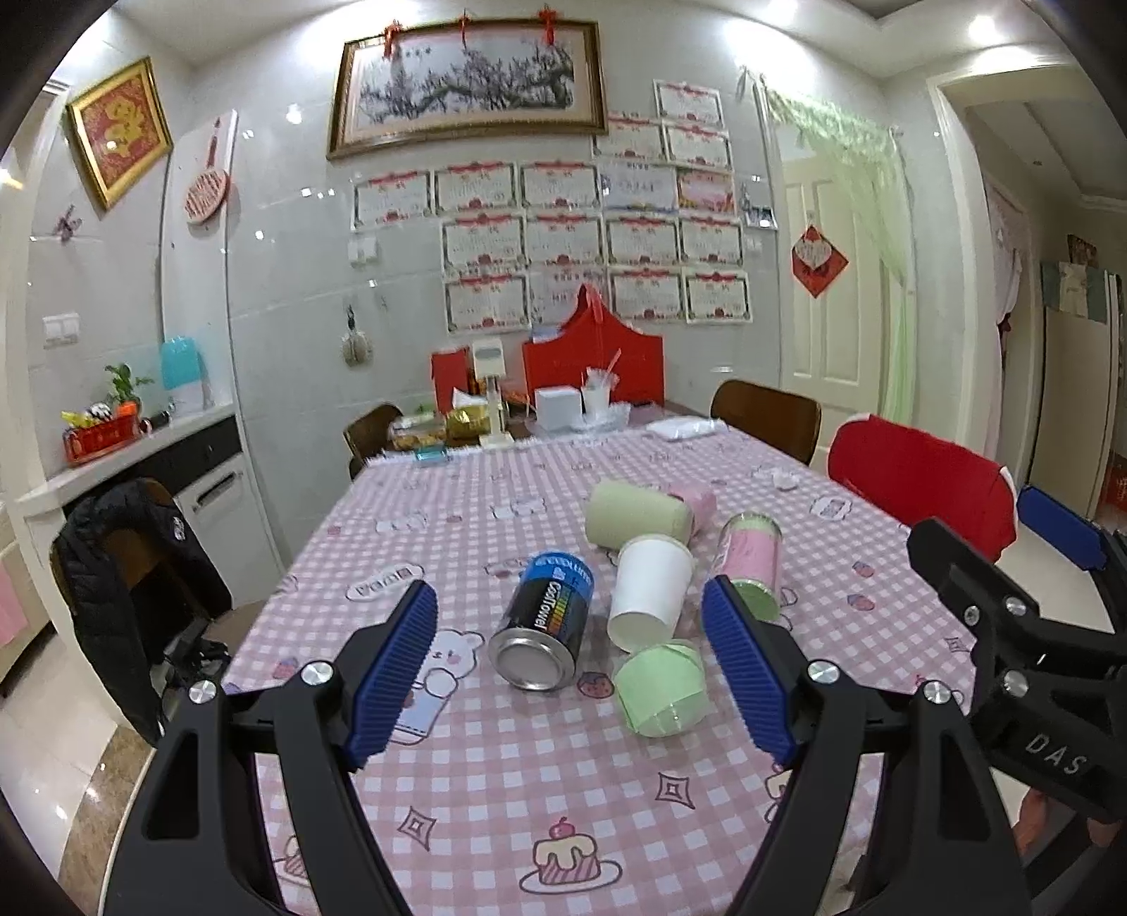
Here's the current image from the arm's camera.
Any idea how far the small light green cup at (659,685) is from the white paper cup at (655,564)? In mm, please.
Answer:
Around 126mm, point to point.
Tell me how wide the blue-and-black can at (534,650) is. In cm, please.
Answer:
That'd be about 6.0cm.
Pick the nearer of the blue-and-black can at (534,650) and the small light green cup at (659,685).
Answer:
the small light green cup
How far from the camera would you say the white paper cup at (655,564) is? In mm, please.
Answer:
Depth: 352mm.
